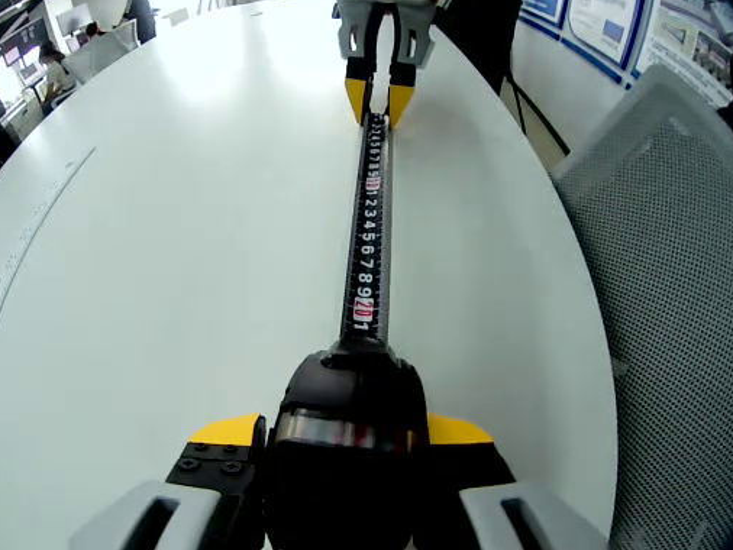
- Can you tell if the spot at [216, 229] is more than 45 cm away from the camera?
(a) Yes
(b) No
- b
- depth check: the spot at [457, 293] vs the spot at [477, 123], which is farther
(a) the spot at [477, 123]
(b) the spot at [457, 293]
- a
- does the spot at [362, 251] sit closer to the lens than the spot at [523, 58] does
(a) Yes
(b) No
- a
